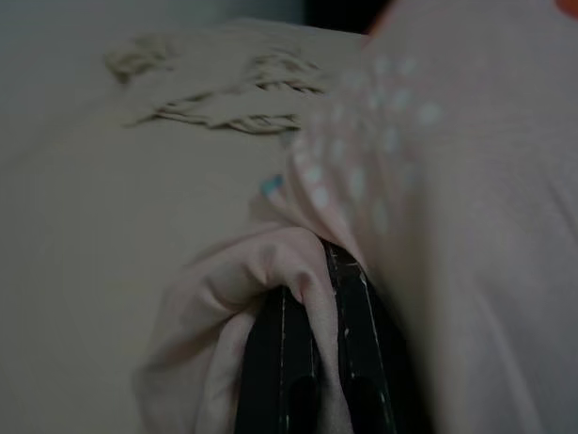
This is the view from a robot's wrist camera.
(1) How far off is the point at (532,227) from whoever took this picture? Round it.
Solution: 3 inches
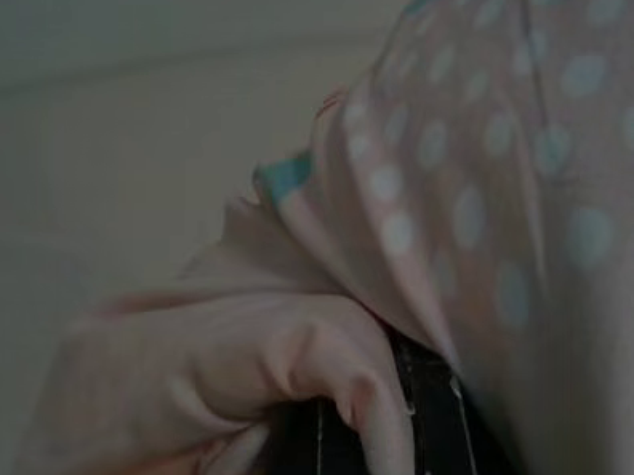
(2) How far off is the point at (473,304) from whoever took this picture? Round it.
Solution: 3 inches
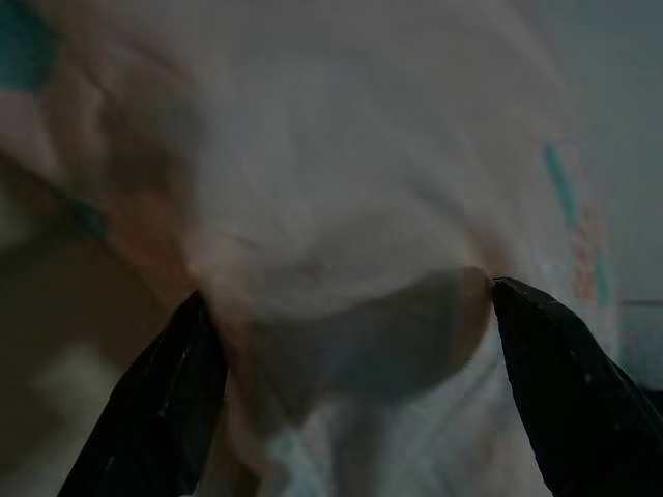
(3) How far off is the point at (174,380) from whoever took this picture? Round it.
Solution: 3 inches
